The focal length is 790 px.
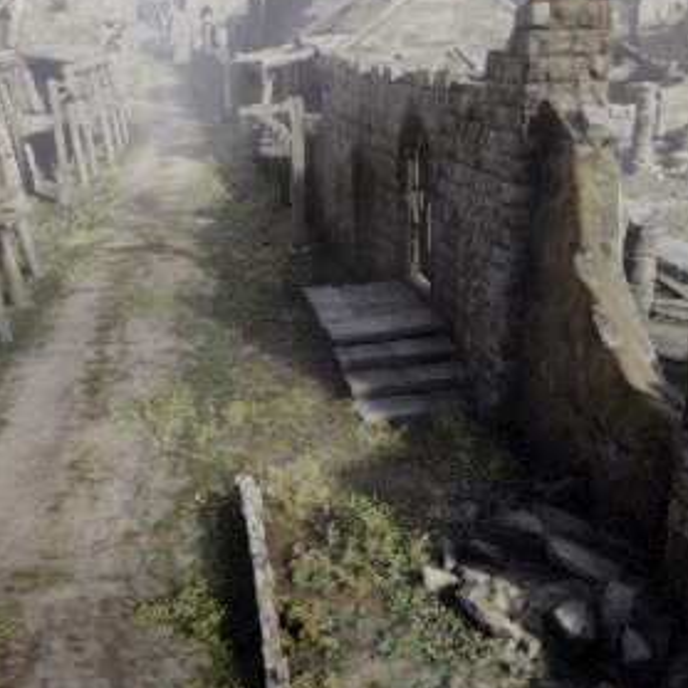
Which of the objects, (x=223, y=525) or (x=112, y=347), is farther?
(x=112, y=347)

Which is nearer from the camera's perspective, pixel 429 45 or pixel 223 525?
pixel 223 525

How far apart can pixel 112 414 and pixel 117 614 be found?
15.5ft

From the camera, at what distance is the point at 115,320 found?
59.6 feet

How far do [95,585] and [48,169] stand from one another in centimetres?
2974

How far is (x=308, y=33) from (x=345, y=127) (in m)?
18.6

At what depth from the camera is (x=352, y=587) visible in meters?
10.6

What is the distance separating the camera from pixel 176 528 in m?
11.3

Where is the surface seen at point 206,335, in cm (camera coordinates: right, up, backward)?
(-312, 21, -1738)

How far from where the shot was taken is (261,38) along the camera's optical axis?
49350 millimetres

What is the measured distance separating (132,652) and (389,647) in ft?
10.1

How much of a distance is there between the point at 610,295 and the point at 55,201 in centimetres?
2546

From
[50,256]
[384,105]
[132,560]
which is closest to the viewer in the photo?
[132,560]

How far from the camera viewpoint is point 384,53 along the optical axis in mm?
29778

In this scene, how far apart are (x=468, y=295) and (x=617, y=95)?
21.4 metres

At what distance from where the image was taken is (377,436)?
13566 mm

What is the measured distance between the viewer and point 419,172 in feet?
58.0

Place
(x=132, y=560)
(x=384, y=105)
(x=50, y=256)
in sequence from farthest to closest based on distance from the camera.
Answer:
(x=50, y=256) → (x=384, y=105) → (x=132, y=560)

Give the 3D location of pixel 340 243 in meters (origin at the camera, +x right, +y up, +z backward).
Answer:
(-0.21, 2.99, -23.49)

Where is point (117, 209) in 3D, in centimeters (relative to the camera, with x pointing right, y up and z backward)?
(-846, 502, -2840)

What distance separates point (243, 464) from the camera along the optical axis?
13.1m

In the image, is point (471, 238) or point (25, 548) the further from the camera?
point (471, 238)

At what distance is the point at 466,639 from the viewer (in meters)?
9.89
